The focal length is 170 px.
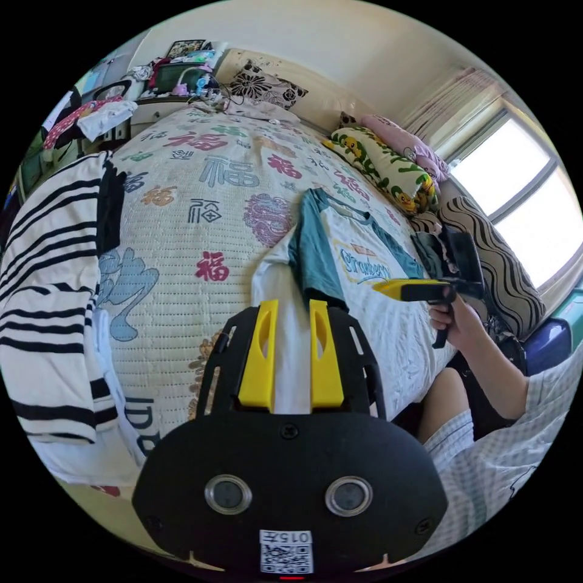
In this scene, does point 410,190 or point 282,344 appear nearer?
point 282,344

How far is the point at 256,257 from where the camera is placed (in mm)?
339

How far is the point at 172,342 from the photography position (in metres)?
0.210

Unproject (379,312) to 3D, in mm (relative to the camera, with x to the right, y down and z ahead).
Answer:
(242, 43, 444)

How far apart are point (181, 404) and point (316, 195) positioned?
0.691m

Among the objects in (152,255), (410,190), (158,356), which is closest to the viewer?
(158,356)

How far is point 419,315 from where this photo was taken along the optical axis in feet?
1.891

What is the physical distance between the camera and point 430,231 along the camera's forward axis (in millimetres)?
1140

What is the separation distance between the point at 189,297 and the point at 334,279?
293 millimetres

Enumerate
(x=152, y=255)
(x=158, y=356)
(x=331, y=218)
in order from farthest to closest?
(x=331, y=218), (x=152, y=255), (x=158, y=356)

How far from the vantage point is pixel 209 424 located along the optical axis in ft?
0.151

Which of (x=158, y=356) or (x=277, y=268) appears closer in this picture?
(x=158, y=356)

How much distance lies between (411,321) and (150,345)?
2.339 feet

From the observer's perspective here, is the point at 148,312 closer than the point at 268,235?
Yes

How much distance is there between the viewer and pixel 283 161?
2.002 ft

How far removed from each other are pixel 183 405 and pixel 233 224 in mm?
352

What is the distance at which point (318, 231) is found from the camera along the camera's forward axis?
45.3 cm

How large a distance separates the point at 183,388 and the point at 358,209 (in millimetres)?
875

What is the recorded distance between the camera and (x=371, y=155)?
3.773ft

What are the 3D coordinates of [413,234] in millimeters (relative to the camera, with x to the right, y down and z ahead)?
(1026, -538, 1191)

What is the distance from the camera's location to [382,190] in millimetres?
1273

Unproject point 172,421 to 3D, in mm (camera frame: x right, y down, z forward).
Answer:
(-163, 167, 158)

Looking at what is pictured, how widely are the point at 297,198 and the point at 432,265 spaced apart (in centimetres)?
100.0
